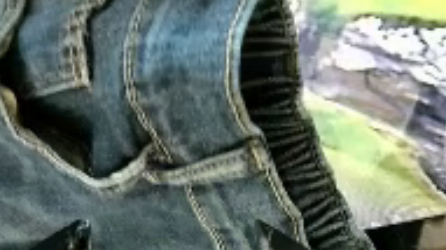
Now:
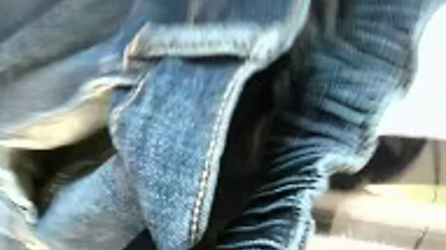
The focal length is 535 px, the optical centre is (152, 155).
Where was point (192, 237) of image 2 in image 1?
moved
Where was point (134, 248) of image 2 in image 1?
on the gripper
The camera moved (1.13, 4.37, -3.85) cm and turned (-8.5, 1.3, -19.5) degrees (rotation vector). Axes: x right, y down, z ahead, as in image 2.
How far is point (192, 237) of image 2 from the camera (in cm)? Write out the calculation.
In image 1: it moved, so can't triangulate
Estimated depth ≈ 13.8 cm
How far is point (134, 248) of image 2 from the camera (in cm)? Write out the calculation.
In image 1: it moves with the camera, so can't triangulate
Estimated depth ≈ 14.4 cm
